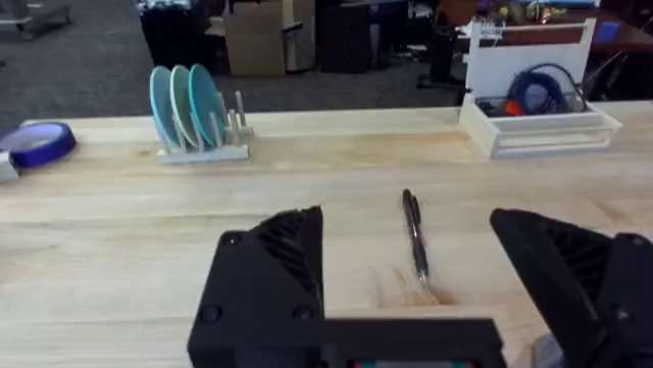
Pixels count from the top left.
Input: The pen @ (415,235) or the point at (143,150): which one is nearer the camera?
Output: pen @ (415,235)
Input: At what distance from the camera does the point at (132,345) appear in millimeters? Just the number.
Output: 310
Input: I want the one farther from the camera, the point at (254,107) or the point at (493,195).
Output: point at (254,107)
Input: Now determine: the point at (440,97) or the point at (278,127), which is farther from the camera?
Output: point at (440,97)
Input: Checking: how far is the point at (332,118) from my camera right now in millimeters? Just the number.
Output: 636
